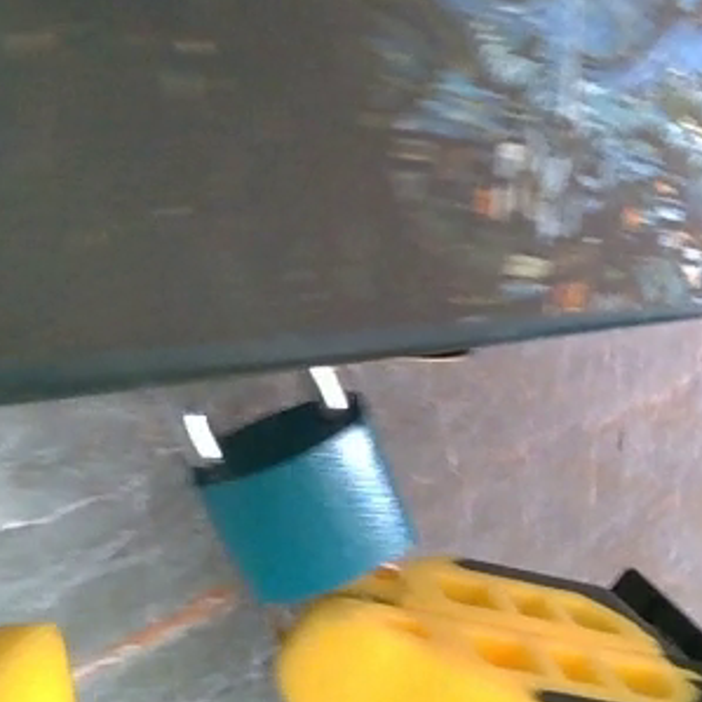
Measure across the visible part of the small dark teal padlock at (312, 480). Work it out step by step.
Real size ≈ 2.4 cm
Opposite edges: (211, 522), (381, 453)
Size in the image = √((381 - 211)² + (522 - 453)²) = 183 px
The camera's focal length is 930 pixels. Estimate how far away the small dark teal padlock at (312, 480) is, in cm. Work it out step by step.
Distance from the camera = focal length × real size / size in the image = 930 × 2.4 / 183 = 12.2 cm
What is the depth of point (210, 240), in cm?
6.5
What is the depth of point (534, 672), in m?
0.139
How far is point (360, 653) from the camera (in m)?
0.132
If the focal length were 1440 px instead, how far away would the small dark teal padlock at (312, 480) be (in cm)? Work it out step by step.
Distance from the camera = focal length × real size / size in the image = 1440 × 2.4 / 183 = 18.9 cm
